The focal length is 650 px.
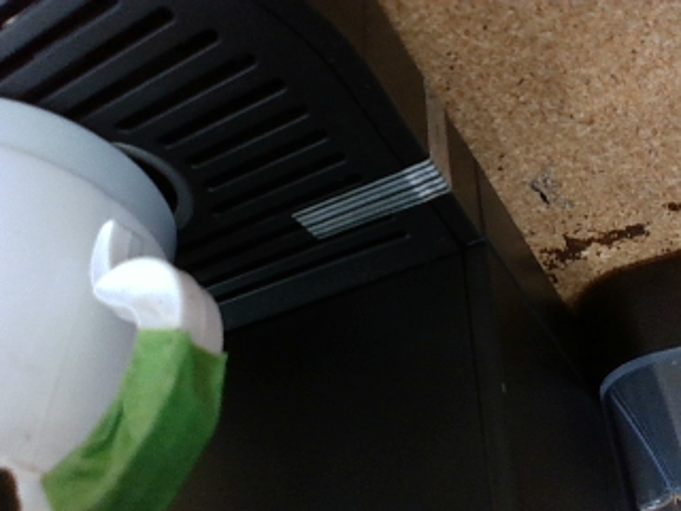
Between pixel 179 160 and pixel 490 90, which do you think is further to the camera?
pixel 490 90

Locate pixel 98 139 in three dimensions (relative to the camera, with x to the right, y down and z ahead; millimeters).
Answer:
(-47, -21, 121)

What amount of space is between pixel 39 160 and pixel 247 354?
7.2 cm

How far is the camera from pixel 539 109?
15.2 cm

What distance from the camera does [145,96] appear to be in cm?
11.5

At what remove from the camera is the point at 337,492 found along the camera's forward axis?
12.9cm

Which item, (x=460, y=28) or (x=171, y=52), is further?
(x=460, y=28)

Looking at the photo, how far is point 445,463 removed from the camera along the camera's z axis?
12.0 cm

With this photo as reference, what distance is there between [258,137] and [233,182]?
1.3cm

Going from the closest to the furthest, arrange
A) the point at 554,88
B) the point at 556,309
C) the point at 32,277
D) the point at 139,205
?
the point at 32,277 < the point at 139,205 < the point at 554,88 < the point at 556,309

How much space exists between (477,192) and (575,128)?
2.9 cm

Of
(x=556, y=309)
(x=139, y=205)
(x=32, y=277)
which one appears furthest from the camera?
(x=556, y=309)

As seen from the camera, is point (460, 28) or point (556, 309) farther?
point (556, 309)

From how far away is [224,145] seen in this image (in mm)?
123

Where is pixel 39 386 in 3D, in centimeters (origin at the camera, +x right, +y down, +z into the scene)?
(-4.6, 1.9, 9.7)

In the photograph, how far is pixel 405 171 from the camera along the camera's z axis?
12.7 centimetres

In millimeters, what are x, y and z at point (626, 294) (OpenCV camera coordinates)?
(81, 12, 193)

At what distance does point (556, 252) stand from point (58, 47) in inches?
5.55

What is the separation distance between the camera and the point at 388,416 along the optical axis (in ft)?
0.434

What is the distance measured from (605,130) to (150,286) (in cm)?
11.2

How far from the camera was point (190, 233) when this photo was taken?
0.143 metres

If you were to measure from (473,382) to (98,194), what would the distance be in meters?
0.078

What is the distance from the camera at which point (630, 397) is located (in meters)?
0.188
